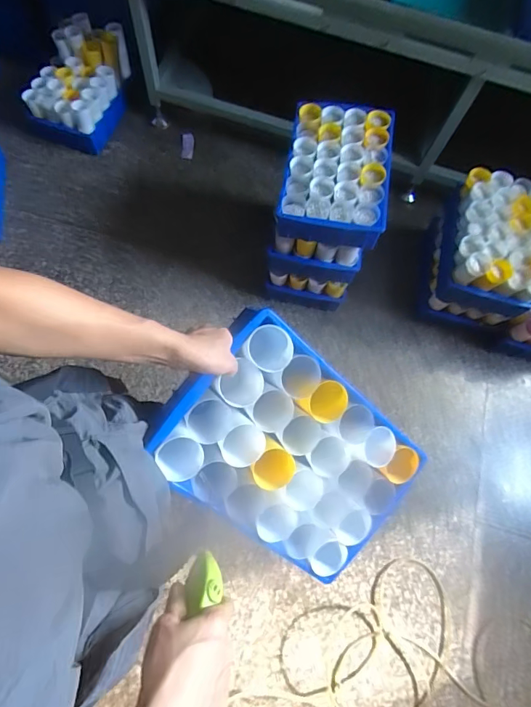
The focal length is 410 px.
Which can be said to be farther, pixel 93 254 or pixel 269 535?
pixel 93 254

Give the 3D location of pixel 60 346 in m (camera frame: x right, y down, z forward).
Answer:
(-0.190, -0.007, 0.376)

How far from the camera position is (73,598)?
0.277m

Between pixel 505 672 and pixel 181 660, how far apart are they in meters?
1.235

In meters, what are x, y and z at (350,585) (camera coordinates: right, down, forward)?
(0.239, 0.650, 1.168)

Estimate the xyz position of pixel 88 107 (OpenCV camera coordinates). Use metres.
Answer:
(-0.599, -0.835, 1.345)

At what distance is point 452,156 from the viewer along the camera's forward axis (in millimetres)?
1346

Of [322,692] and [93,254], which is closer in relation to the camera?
[322,692]

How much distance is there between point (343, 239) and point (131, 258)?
782 millimetres

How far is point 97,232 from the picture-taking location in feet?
4.749

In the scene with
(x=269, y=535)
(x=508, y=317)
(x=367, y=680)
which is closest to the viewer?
(x=269, y=535)

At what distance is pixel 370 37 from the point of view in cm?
107.4

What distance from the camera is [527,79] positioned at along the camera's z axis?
3.434ft

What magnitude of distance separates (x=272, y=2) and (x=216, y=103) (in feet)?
1.431

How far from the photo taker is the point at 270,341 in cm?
62.8

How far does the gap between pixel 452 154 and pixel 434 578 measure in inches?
51.88

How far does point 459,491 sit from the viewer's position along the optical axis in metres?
1.257

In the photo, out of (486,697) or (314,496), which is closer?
(314,496)

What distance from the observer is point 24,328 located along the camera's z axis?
0.337 metres

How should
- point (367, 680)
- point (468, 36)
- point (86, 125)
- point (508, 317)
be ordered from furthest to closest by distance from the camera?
point (86, 125) > point (508, 317) > point (367, 680) > point (468, 36)

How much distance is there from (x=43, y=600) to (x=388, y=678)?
1.211m

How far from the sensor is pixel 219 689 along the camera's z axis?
0.339m

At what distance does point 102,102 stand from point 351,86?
0.873 metres
